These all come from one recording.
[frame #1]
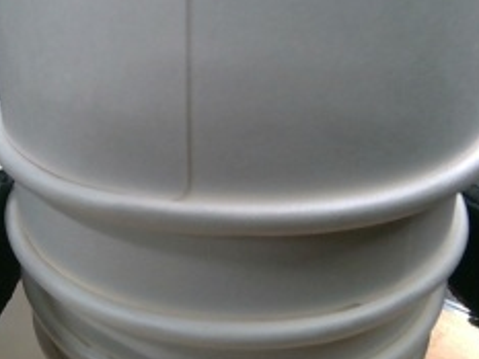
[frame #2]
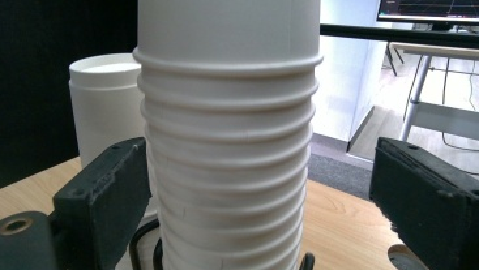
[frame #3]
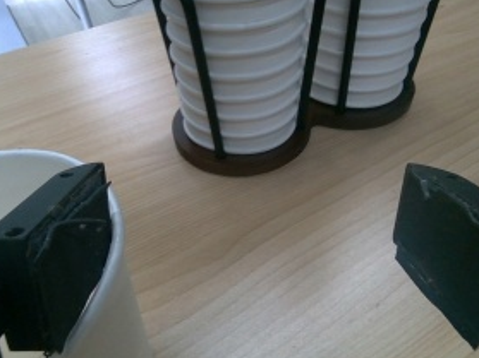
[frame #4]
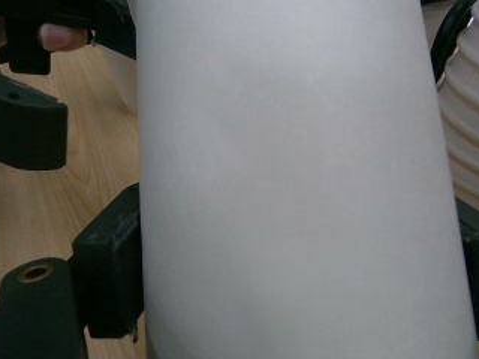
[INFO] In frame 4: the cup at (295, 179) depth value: 5 cm
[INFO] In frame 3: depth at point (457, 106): 31 cm
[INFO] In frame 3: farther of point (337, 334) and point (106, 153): point (106, 153)
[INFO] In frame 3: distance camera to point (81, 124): 31 cm
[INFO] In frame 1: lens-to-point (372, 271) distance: 6 cm
